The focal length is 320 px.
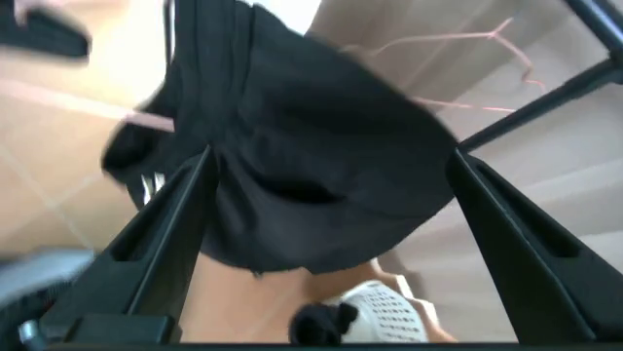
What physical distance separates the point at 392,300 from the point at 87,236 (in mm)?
1082

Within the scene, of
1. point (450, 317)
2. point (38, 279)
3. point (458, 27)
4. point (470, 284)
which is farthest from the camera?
point (450, 317)

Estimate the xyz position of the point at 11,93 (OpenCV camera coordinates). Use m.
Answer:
(-1.099, -0.307, 1.129)

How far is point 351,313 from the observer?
123.2cm

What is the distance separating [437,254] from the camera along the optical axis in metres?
1.062

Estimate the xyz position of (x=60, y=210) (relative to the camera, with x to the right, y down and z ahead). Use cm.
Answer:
(-86.2, 11.3, 106.4)

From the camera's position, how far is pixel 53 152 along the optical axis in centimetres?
111.3

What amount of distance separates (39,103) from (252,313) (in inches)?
44.19

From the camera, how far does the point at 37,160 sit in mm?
1086

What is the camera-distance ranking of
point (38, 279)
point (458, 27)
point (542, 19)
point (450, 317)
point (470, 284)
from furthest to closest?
point (450, 317), point (470, 284), point (38, 279), point (458, 27), point (542, 19)

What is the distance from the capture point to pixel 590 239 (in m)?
0.656

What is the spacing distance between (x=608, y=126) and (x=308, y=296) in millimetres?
1089

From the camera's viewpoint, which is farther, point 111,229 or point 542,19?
point 111,229

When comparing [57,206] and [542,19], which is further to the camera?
[57,206]

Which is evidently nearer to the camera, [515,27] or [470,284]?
[515,27]

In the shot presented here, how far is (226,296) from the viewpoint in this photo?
1.185 metres

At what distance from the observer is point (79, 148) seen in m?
1.153

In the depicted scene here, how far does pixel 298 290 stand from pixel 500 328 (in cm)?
73.9

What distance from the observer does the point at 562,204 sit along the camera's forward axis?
0.655 meters

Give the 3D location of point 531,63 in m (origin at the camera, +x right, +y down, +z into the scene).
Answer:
(0.373, -0.192, 0.527)

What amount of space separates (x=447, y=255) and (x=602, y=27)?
0.867 meters

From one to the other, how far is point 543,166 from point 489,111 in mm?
156

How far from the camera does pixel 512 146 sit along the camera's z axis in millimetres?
658
